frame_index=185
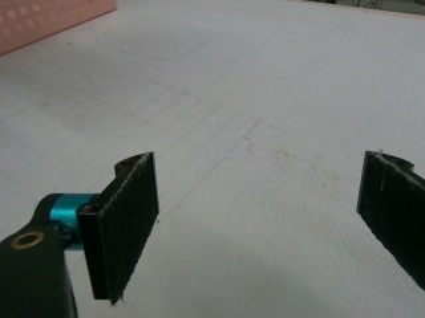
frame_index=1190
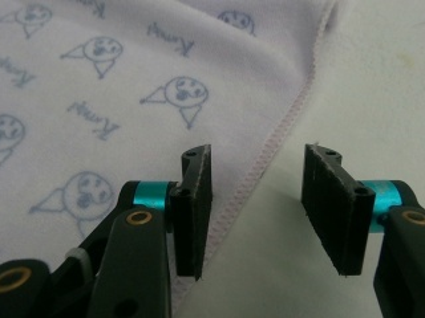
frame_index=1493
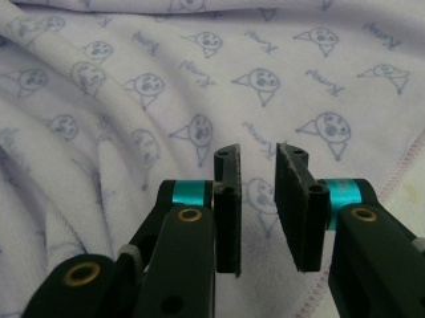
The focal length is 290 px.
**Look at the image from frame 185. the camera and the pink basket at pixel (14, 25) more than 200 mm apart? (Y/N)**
Y

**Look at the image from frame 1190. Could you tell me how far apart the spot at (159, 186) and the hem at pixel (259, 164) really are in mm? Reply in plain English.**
approx 40 mm

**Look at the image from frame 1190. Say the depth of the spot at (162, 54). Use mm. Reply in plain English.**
The camera is 138 mm from the spot at (162, 54).

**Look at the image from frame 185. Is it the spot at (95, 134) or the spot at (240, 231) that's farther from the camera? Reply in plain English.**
Looks like the spot at (95, 134).

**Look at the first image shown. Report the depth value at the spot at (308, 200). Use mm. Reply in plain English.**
Approximately 164 mm.

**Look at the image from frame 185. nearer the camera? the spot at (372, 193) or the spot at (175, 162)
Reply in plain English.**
That's the spot at (372, 193).

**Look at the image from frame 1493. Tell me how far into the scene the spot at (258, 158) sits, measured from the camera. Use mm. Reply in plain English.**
153 mm, roughly.

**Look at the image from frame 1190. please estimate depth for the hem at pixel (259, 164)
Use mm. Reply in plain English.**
Roughly 101 mm from the viewpoint.

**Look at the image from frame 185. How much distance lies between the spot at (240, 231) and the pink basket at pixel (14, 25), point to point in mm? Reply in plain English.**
My estimate is 387 mm.

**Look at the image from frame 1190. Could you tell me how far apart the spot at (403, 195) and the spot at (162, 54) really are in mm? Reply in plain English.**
They're about 115 mm apart.

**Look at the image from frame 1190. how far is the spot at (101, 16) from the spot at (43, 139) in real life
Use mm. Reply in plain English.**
About 83 mm, straight-line.

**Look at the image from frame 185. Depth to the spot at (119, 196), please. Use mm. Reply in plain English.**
The spot at (119, 196) sits about 78 mm away.

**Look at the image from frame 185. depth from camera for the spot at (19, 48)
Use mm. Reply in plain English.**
I'd estimate 378 mm.

